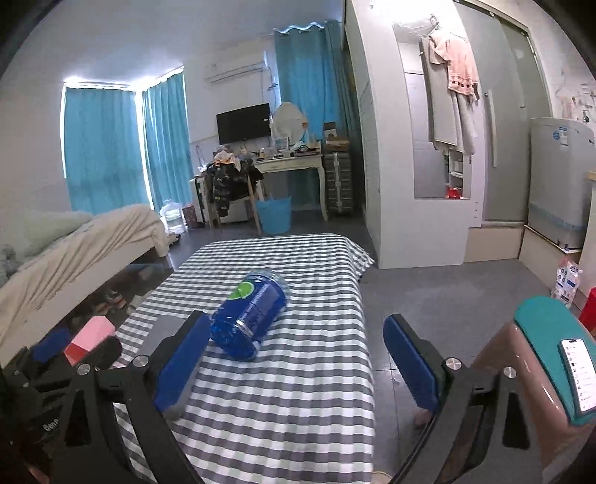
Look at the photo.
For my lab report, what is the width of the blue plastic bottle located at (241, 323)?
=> The blue plastic bottle located at (241, 323) measures 5.8 cm across.
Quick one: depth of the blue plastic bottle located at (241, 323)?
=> The blue plastic bottle located at (241, 323) appears at a camera distance of 22.4 cm.
